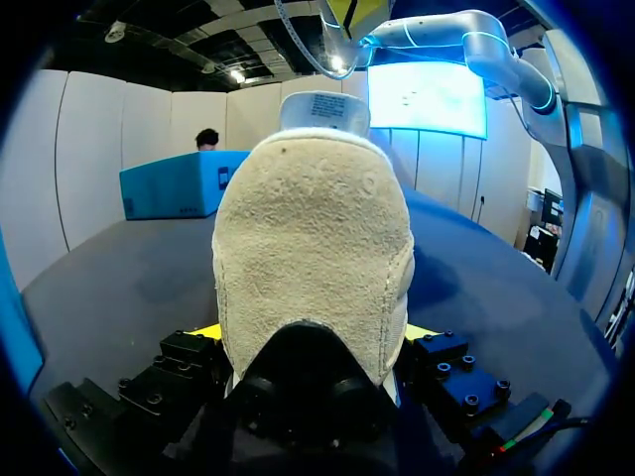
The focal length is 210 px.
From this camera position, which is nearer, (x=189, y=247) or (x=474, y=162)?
(x=189, y=247)

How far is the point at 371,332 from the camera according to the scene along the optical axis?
0.067 m

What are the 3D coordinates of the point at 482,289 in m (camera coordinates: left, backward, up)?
(-0.189, -0.178, -0.052)

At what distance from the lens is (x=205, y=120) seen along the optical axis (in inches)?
82.37

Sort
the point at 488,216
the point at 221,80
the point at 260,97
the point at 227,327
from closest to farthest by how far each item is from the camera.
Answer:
the point at 227,327 < the point at 488,216 < the point at 260,97 < the point at 221,80

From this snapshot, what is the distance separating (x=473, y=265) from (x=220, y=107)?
10.116 feet

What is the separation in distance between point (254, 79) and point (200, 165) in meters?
4.522

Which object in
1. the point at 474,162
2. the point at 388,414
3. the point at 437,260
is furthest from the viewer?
the point at 474,162

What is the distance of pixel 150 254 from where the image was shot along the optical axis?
238mm

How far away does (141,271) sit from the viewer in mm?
196

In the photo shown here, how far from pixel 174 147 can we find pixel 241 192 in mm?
2700

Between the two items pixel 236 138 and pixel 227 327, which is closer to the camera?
pixel 227 327

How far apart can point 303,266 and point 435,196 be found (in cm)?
235.3

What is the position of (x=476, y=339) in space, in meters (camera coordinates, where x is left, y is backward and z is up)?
(-0.128, -0.117, -0.077)

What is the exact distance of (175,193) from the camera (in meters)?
0.376

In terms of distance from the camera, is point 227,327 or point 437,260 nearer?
point 227,327

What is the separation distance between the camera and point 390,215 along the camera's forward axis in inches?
2.73

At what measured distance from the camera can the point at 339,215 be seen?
0.066m

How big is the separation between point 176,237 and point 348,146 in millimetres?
342

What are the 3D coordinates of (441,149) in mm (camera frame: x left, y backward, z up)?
(-1309, -1749, 979)

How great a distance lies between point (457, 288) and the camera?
0.606ft

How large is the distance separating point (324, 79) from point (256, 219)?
251.7 cm

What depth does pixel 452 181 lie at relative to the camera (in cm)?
183.5
